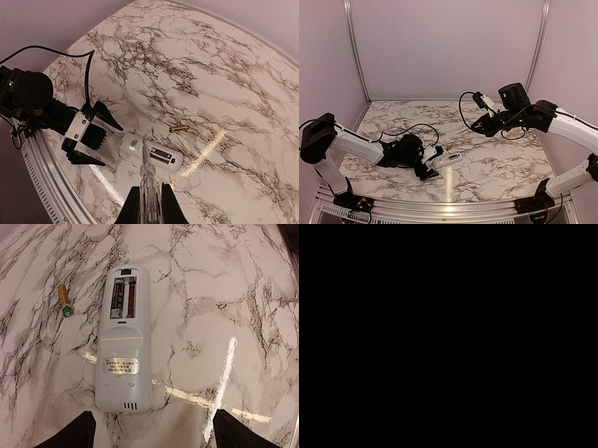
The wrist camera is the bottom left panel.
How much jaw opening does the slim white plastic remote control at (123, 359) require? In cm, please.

~4.2 cm

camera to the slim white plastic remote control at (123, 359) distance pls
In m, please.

~0.113 m

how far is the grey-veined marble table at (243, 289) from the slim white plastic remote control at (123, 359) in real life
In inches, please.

~6.1 in

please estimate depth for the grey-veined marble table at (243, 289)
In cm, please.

~16.0 cm

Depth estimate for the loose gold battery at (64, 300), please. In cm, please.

~14.7 cm

